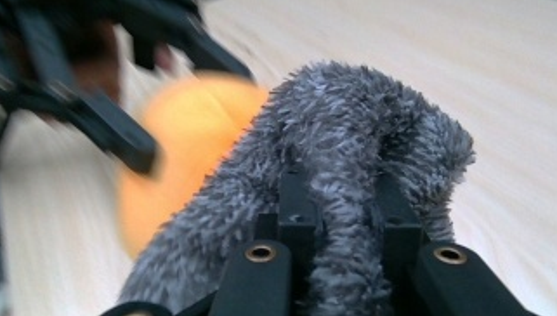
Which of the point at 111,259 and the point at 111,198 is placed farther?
the point at 111,198

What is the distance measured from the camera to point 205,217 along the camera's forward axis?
0.275 feet

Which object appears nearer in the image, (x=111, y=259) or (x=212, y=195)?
(x=212, y=195)

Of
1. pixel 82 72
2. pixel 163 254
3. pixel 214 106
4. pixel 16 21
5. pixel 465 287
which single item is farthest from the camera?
pixel 82 72

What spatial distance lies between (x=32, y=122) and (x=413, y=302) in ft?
1.35

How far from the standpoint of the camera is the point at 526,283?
19.3 cm

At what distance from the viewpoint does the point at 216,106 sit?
0.15 meters

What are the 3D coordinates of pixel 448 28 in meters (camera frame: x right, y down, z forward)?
(0.186, -0.141, 0.406)

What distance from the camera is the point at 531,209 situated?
0.740 feet

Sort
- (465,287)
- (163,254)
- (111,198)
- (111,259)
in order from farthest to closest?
(111,198), (111,259), (163,254), (465,287)

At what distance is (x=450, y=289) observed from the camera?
5.9cm

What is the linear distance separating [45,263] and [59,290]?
0.03 m

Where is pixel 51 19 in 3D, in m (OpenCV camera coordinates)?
(-0.107, -0.065, 0.183)

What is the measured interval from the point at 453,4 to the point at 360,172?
45.7cm

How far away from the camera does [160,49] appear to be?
21.1 cm

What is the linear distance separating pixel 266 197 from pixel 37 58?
0.432ft

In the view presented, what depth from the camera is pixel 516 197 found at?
234mm

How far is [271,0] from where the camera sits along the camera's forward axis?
526mm

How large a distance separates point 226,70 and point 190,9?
0.05 metres

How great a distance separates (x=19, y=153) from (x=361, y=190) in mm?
358

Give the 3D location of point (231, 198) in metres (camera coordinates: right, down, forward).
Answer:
(-0.011, 0.009, 0.087)

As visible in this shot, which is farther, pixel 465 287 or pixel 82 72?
pixel 82 72

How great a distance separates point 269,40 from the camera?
43.7 centimetres
